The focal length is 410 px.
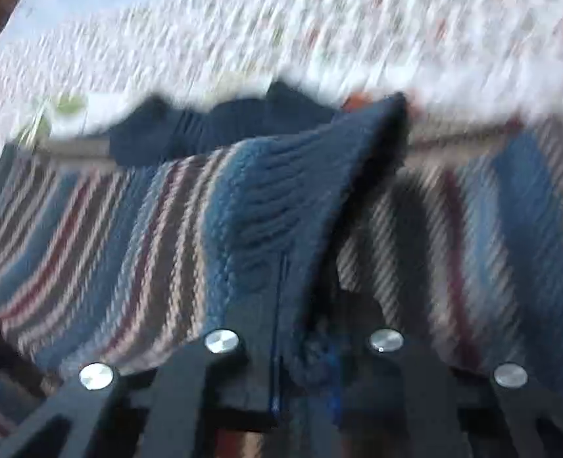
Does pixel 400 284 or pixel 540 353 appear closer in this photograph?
pixel 540 353

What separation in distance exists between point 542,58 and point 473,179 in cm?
11.0

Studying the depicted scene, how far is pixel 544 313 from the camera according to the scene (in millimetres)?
133

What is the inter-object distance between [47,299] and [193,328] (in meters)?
0.130

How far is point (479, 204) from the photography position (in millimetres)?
170

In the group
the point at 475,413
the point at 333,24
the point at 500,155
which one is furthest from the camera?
the point at 333,24

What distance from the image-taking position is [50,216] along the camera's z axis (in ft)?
0.931

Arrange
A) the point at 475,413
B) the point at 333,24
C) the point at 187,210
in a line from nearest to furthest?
the point at 475,413, the point at 187,210, the point at 333,24

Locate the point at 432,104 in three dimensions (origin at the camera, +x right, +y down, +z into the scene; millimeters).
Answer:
(91, -73, 225)

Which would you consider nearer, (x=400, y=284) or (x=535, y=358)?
(x=535, y=358)

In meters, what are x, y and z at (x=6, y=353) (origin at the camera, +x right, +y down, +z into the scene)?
(-0.194, 0.095, 0.232)

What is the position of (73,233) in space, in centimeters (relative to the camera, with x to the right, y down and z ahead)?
(-14.7, 0.7, 26.3)

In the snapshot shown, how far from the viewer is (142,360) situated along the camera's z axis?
19.8cm

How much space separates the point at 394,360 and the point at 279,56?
26.9 cm

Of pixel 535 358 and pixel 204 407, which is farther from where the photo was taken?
pixel 535 358

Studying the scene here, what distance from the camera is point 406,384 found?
0.235 ft

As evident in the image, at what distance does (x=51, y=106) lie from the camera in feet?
1.342

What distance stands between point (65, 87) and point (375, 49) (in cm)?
36.5

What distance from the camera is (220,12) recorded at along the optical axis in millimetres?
358

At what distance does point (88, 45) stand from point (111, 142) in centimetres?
24.2

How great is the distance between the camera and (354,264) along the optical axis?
192mm

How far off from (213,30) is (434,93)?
0.225m

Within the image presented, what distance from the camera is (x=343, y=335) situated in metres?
0.093
